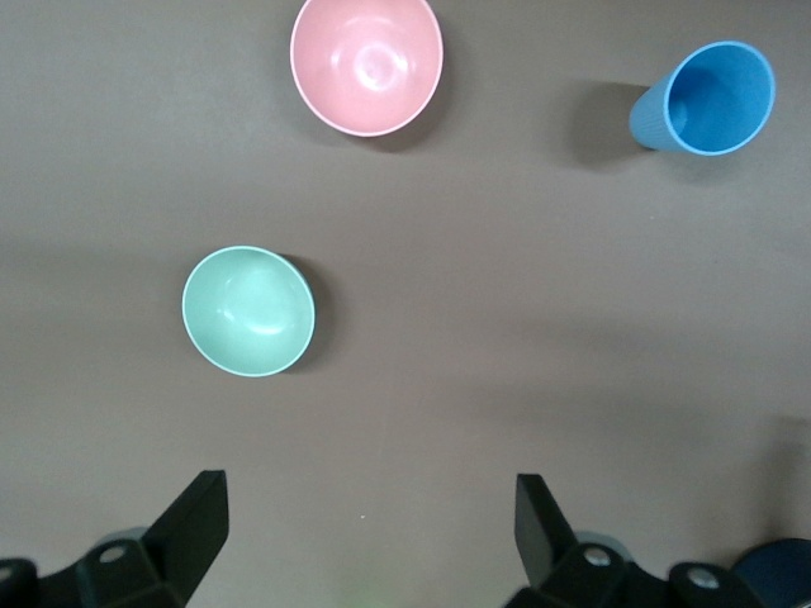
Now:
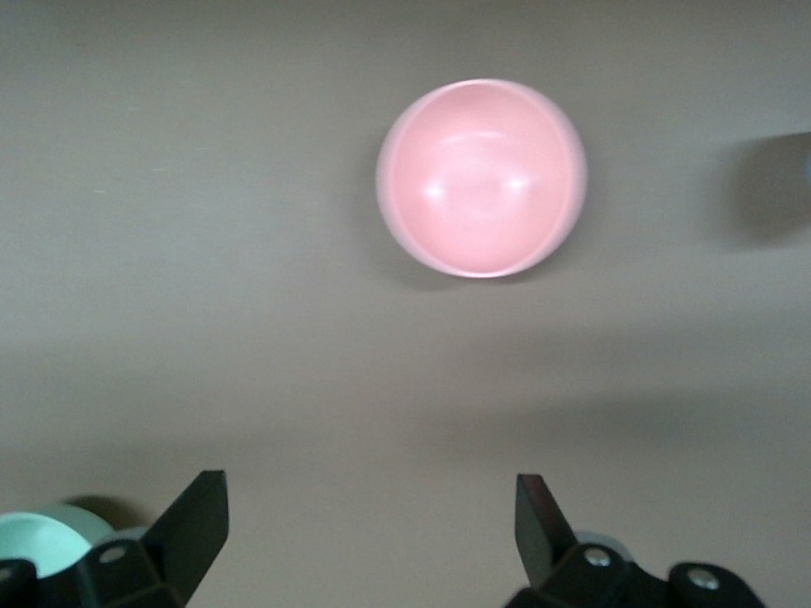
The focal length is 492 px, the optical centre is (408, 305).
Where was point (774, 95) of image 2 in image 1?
[614, 42]
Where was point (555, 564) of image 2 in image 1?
on the gripper
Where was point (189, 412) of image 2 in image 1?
[114, 203]
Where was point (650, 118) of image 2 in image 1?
[518, 38]
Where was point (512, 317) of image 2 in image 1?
[380, 177]
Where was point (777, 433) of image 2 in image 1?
[554, 305]
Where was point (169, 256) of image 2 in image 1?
[111, 67]
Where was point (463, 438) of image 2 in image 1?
[326, 264]
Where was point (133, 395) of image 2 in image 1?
[69, 180]
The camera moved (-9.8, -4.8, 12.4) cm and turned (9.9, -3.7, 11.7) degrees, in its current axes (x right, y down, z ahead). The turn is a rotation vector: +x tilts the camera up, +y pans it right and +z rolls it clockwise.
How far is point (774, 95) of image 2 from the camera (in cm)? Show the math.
Same point in image 1: (614, 42)
Lens distortion: small
Without the rotation = (614, 42) rotated by (-9.9, 3.7, -11.7) degrees = (587, 101)
Disparity in x = 587 - 774 = -187 px
Pixels from centre = 587 - 408 = 179 px
Depth = (focal length · move right - pixels from centre · move ahead) / disparity = (492 · (-9.8) - 179 · 12.4) / (-187) = (-4821.6 - 2219.6) / (-187) = -7041.2 / (-187) = 37.7 cm
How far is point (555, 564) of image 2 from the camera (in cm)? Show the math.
Same point in image 1: it moves with the camera, so can't triangulate
Depth by eye ≈ 11.0 cm
